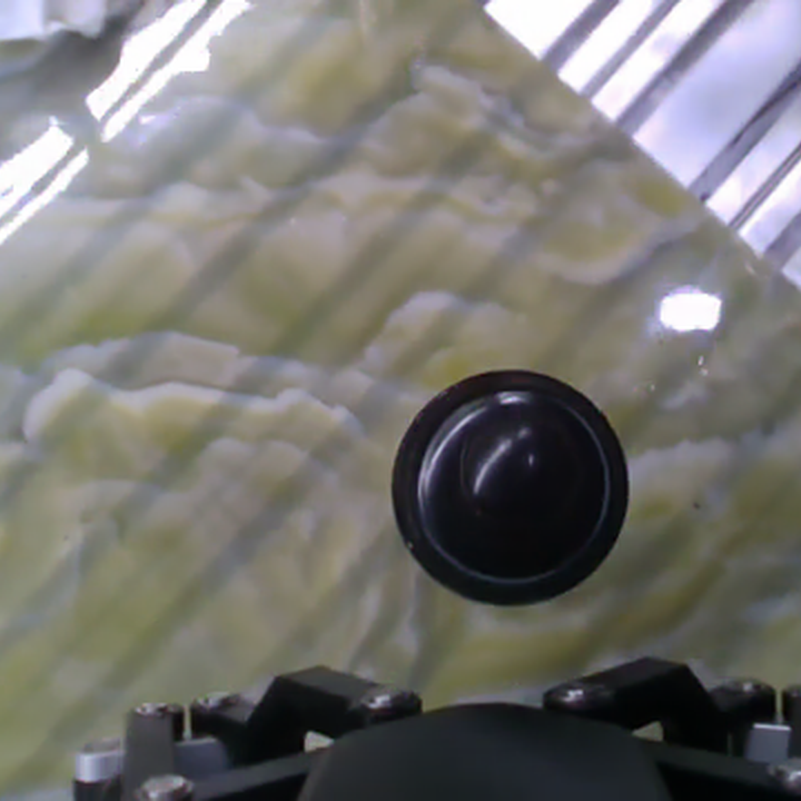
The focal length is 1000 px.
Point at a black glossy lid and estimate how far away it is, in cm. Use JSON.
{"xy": [510, 466], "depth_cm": 23.8}
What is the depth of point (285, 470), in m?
0.378
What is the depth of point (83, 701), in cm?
36.2
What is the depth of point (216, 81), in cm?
39.9
